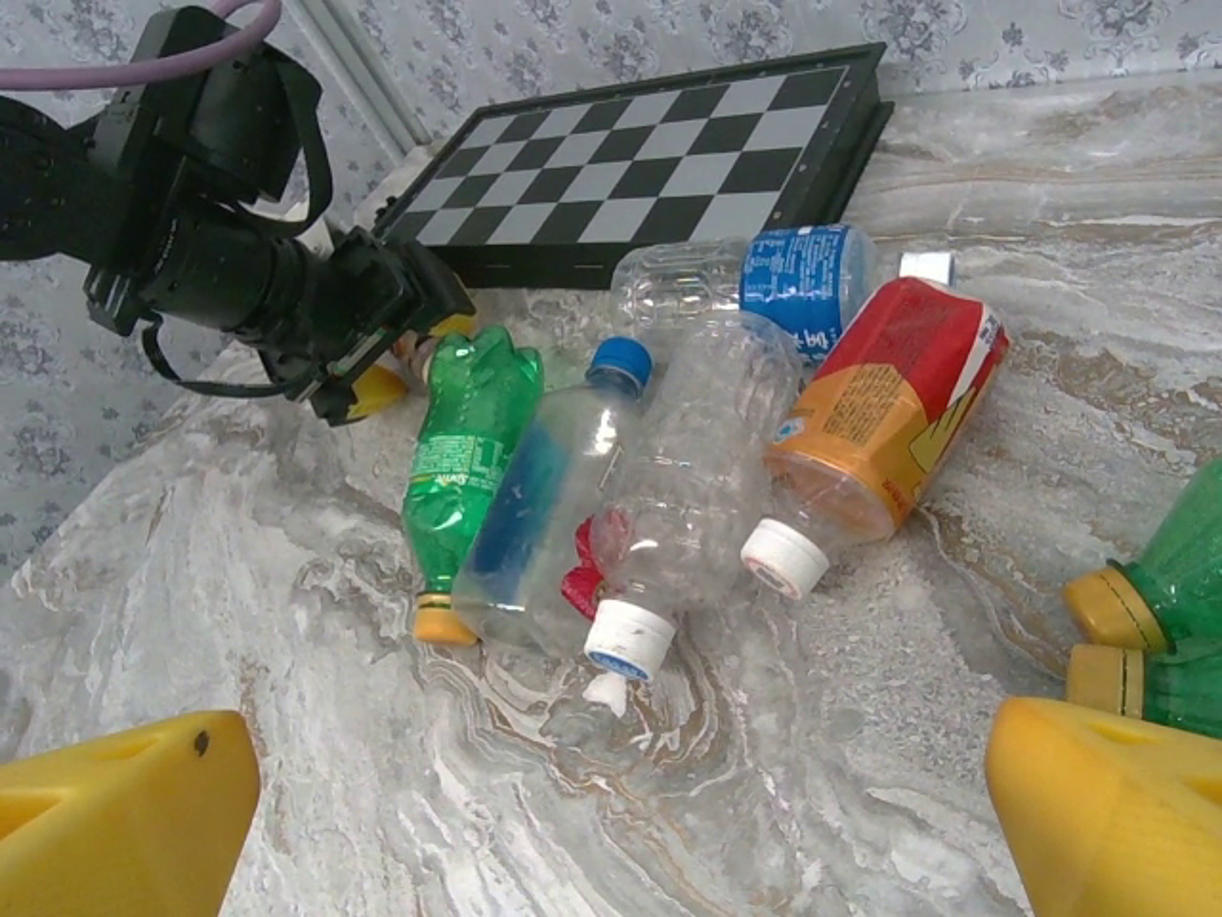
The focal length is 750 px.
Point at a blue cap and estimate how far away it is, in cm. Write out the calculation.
Location: (621, 354)
Endpoints: (598, 349), (650, 368)
Apparent size = √((650 − 598)² + (368 − 349)²) = 55 px
Actual size ≈ 2.8 cm
Distance = focal length × actual size ÷ apparent size = 750 × 2.8 ÷ 55 = 38.2 cm
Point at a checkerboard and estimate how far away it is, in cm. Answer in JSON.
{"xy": [545, 190], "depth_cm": 51.4}
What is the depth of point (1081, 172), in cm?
38.1
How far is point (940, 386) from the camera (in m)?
0.275
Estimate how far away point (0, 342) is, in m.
0.588
